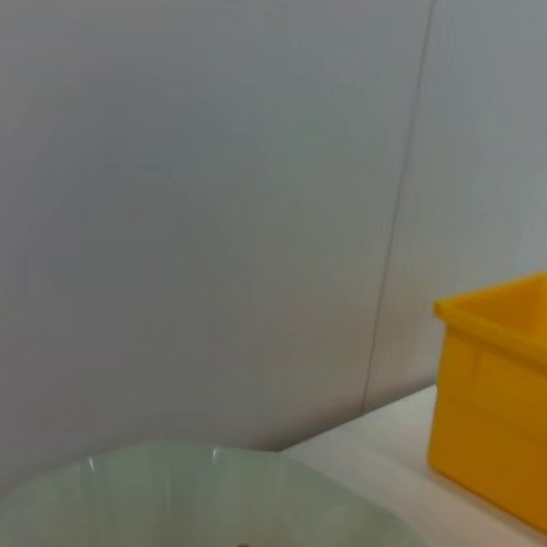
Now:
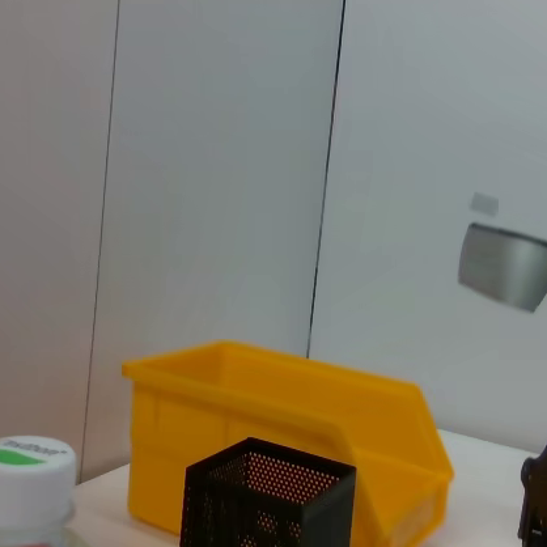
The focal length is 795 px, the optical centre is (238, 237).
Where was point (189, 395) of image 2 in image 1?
[524, 355]
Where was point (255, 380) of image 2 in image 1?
out of view
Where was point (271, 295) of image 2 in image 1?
out of view
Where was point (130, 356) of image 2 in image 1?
[424, 277]
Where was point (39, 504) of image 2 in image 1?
out of view
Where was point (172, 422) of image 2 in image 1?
[496, 380]
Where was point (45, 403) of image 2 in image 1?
[334, 330]
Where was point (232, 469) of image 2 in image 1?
out of view
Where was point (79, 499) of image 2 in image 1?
[366, 435]
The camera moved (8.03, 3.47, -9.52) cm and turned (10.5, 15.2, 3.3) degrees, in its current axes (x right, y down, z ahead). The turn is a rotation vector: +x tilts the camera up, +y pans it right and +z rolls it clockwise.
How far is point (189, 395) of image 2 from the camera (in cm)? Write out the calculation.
Match in image 1: (524, 355)
Lens distortion: small
Corrected for the turn = (524, 355) rotated by (-10.5, -15.2, -3.3) degrees = (319, 488)
Parallax in x = 319 - 189 = 130 px
Pixels from centre = 319 - 238 = 81 px
Depth = (focal length × move right - pixels from centre × move ahead) / parallax = (795 × 8.03 - 81 × (-9.52)) / 130 = (6383.85 - (-771.12)) / 130 = 7154.97 / 130 = 55.0 cm
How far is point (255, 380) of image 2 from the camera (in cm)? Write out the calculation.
Match in image 1: out of view, so can't triangulate
Depth ≈ 67.2 cm
